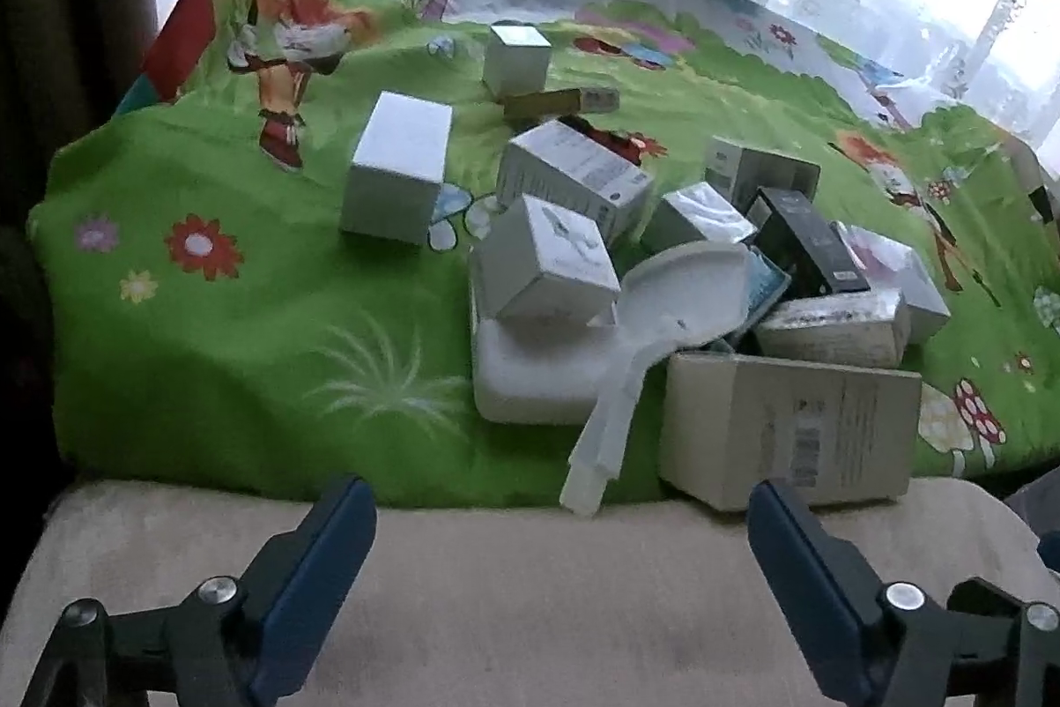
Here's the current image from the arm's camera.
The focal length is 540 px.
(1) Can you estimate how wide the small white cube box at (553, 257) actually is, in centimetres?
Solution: The small white cube box at (553, 257): about 5.7 cm.
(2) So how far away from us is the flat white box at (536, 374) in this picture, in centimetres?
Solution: Roughly 19.4 cm.
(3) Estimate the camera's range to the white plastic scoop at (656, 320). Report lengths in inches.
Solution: 8.9 in or so.
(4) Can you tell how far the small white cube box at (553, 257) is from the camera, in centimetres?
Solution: It's 19.2 cm away.
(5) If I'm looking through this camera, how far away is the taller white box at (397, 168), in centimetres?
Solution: Its depth is about 21.6 cm.
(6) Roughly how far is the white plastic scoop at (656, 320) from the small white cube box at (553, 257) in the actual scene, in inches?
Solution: Best guess: 2.3 in.
